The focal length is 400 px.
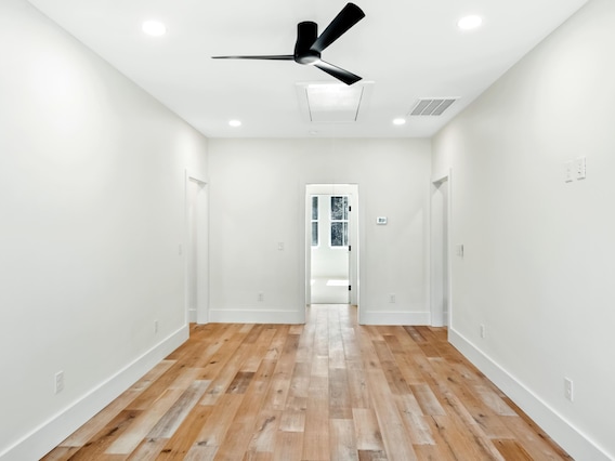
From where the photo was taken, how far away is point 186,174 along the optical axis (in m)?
4.72

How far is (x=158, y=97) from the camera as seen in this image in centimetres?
383

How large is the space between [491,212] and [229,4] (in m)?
2.69

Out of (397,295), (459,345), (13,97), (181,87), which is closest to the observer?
(13,97)

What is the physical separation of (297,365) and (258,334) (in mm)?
1223

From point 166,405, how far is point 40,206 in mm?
1678

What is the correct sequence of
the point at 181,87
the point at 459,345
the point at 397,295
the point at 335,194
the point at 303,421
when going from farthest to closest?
the point at 335,194 → the point at 397,295 → the point at 459,345 → the point at 181,87 → the point at 303,421

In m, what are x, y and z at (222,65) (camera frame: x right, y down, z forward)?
(-0.66, -1.28, 3.08)

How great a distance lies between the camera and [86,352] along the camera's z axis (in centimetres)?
276

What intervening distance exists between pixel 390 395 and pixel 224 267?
318 centimetres

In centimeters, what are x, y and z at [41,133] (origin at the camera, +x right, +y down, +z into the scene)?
(-156, -57, 235)

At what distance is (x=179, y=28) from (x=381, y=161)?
361cm

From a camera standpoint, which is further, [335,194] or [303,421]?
[335,194]

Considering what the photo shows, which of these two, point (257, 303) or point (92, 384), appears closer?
point (92, 384)

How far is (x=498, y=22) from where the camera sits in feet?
7.97

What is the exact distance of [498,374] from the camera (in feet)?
11.0

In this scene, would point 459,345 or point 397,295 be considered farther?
point 397,295

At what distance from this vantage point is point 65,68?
2549 millimetres

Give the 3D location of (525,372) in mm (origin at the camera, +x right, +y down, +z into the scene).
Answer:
(1601, 1044, 2919)

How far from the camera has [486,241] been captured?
3659 mm

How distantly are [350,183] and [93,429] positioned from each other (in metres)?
4.10

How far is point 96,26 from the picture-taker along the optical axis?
2.49m

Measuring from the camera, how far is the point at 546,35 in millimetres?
2589
